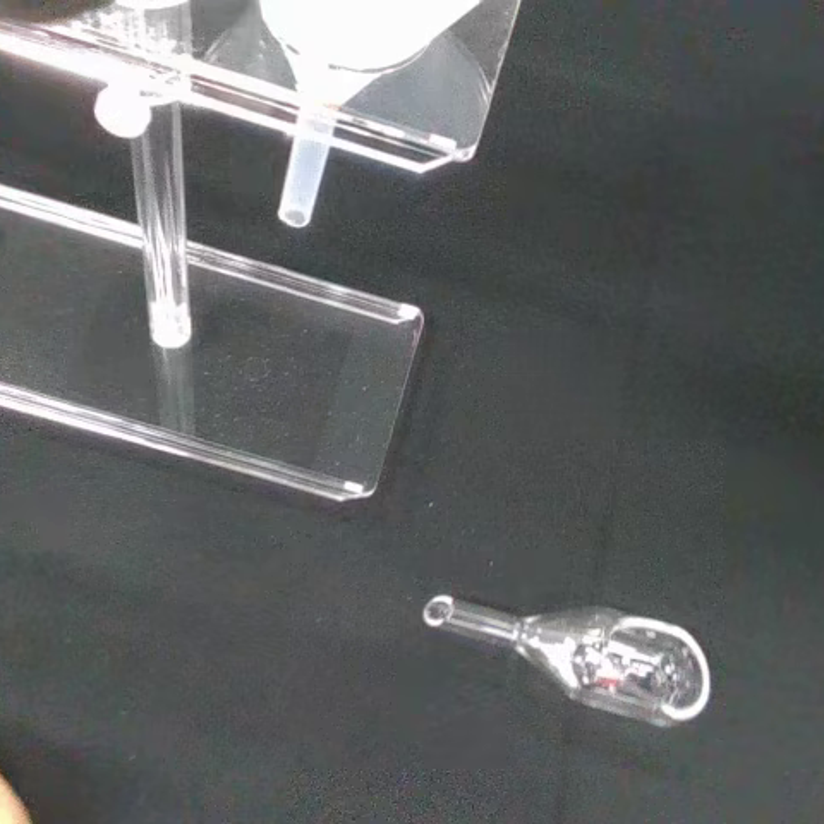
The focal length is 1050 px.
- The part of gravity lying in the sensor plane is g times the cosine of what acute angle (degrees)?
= 59
